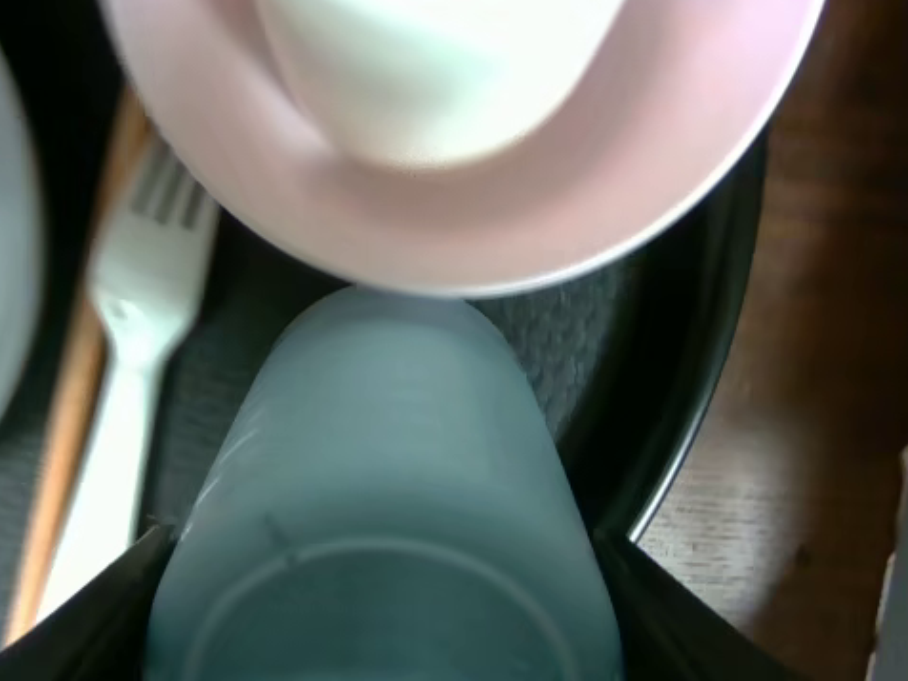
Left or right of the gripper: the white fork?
left
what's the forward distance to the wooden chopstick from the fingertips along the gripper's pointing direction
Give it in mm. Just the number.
70
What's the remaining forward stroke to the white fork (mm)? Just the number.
75
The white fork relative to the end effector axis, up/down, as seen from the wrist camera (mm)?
up 29
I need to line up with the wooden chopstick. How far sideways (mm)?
left 80
